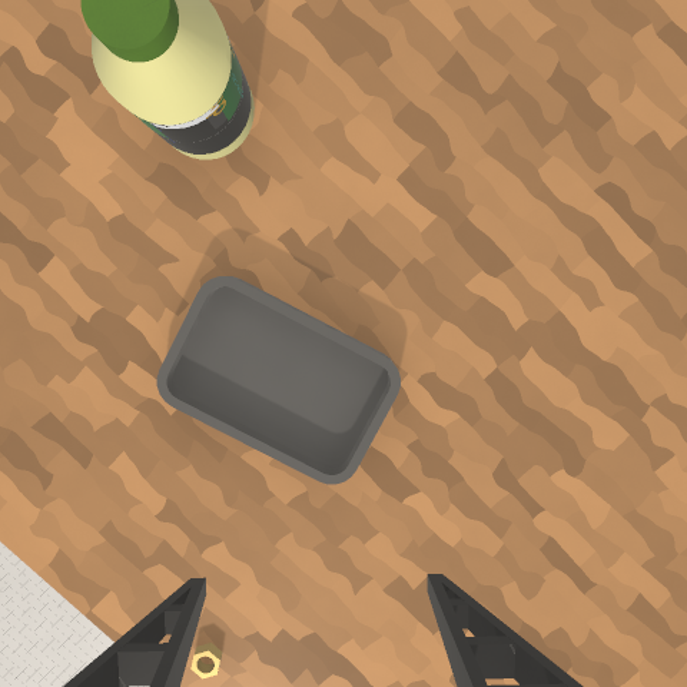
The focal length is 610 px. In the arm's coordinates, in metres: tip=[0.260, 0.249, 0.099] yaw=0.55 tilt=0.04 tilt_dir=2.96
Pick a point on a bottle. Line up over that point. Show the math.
Bottle: at (173, 72)
Where the gripper would land: (323, 421)
Offset right in the image ≈ -0.053 m
Offset up in the image ≈ 0.160 m
Image right, in the arm's axes = (cos(yaw), sin(yaw)) = (cos(0.55), sin(0.55)) = (0.853, 0.523)
Image up, in the arm's axes = (-sin(yaw), cos(yaw)) = (-0.523, 0.853)
Move = offset right × image right + offset up × image up = -0.053 × (0.853, 0.523) + 0.160 × (-0.523, 0.853) = (-0.129, 0.109) m
Goal = tip + move = (0.260, 0.249) + (-0.129, 0.109) = (0.131, 0.358) m
Length of the move = √((-0.129)² + 0.109²) = 0.169 m
Lined up before the move (within 0.02 m)? 0.169 ≥ 0.02, so no
